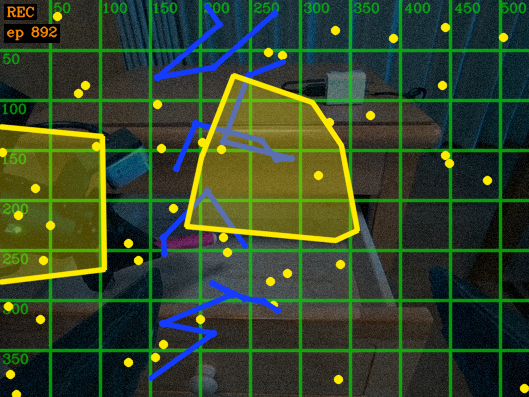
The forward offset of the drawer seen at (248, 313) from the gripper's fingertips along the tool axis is 4.0 in.
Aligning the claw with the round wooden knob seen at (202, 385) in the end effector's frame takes 2.4 in to the left and 7.9 in down.
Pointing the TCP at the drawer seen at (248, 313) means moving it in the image down.
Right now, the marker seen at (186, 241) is 11.1 in from the gripper tips.
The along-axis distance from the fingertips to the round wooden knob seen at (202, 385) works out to 3.3 in.
